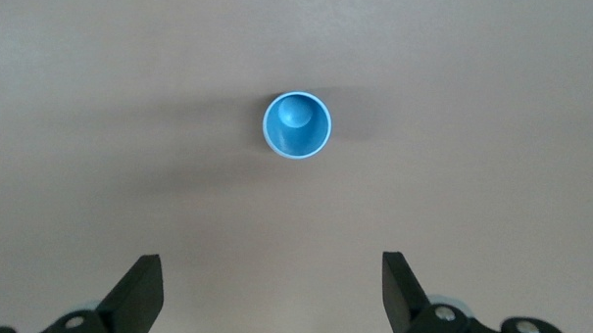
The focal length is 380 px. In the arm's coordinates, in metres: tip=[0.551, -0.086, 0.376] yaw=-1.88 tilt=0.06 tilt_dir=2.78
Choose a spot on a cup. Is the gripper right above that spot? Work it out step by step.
Cup: at (297, 124)
Where the gripper would land: (288, 116)
Gap right in the picture ≈ 0.012 m
Gap up in the picture ≈ -0.013 m
Picture right, in the arm's axes = (cos(yaw), sin(yaw)) = (cos(-1.88), sin(-1.88)) = (-0.304, -0.953)
Picture up, in the arm's axes = (-sin(yaw), cos(yaw)) = (0.953, -0.304)
Move = gap right × picture right + gap up × picture up = 0.012 × (-0.304, -0.953) + (-0.013) × (0.953, -0.304) = (-0.016, -0.007) m
New position = tip + move = (0.551, -0.086) + (-0.016, -0.007) = (0.535, -0.093) m
Length of the move = √((-0.016)² + (-0.007)²) = 0.017 m
Lined up (within 0.02 m)? 0.017 < 0.02, so yes
